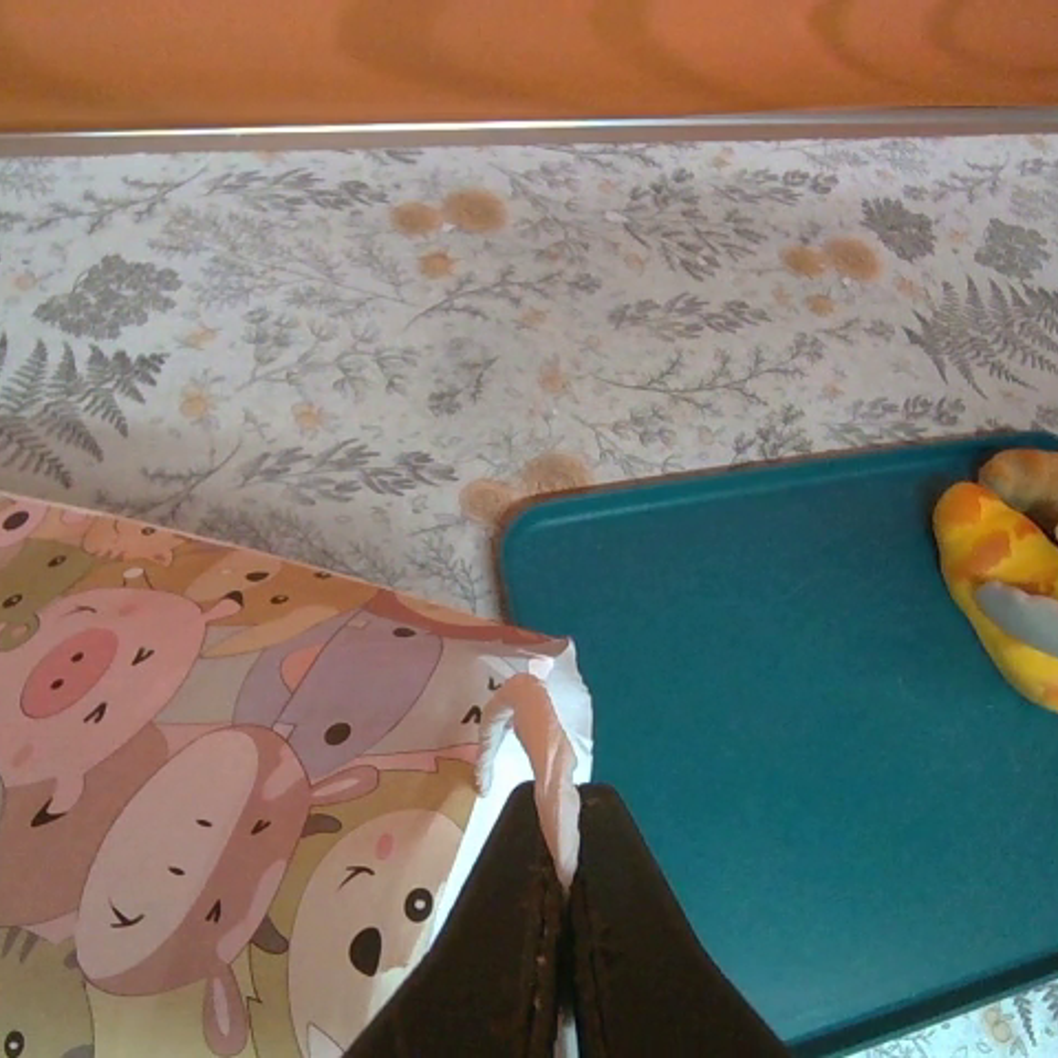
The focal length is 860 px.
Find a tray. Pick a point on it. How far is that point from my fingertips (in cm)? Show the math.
Where the fingertips would meet: pixel (561, 823), depth ≈ 9.6 cm
Tray: pixel (893, 843), depth ≈ 39.8 cm
Forward = object depth - fingertip depth = 39.8 - 9.6 = 30.2 cm
Right of the fingertips ≈ 16.0 cm
Down from the fingertips ≈ 11.4 cm
Straight-line distance = √(forward² + right² + down²) = √(30.2² + 16.0² + 11.4²) = 36.0 cm
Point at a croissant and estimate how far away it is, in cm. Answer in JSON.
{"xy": [1052, 486], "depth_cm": 47.9}
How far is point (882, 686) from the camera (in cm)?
43.4
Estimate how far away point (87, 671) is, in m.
0.259
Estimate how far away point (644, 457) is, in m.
0.480
